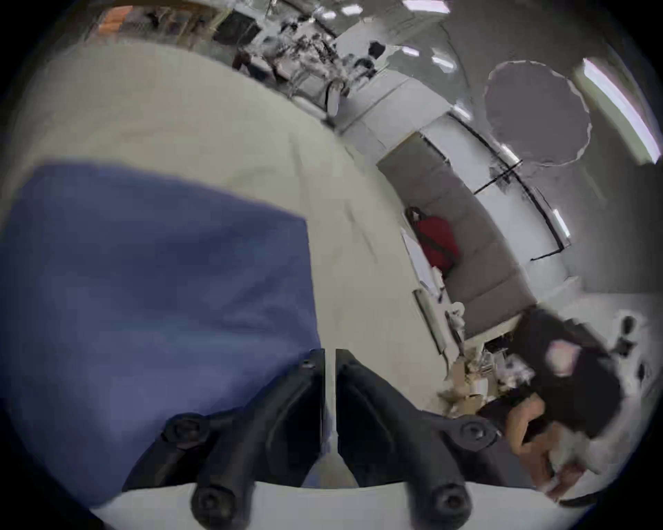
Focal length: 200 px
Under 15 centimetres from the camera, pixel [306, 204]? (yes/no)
No.
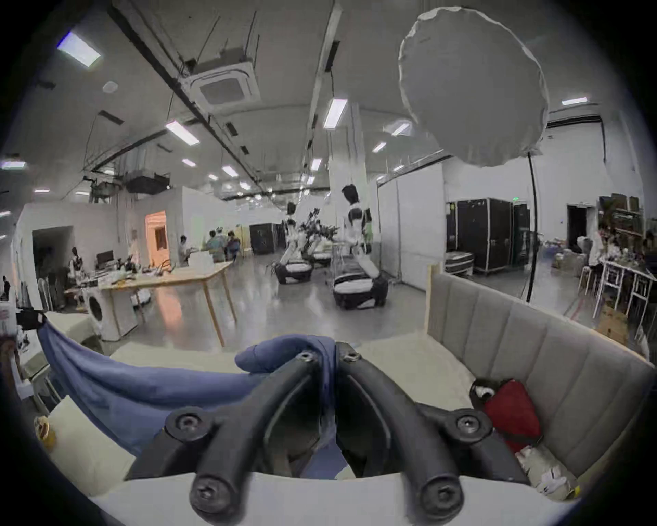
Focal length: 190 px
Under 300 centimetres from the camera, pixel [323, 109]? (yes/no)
No.
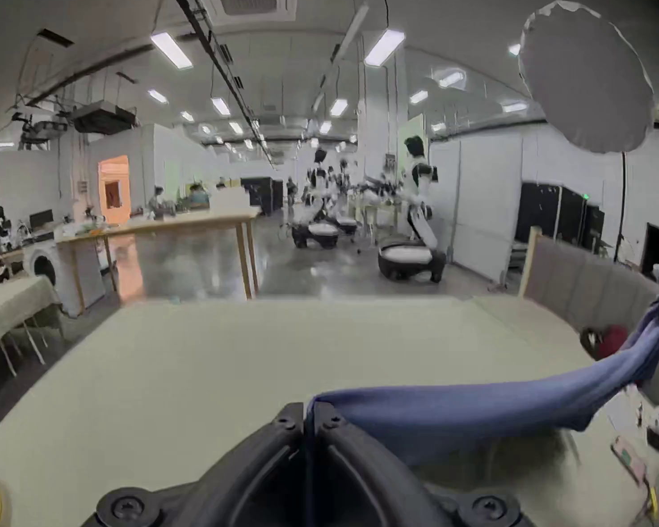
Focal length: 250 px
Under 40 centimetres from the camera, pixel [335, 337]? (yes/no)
No.
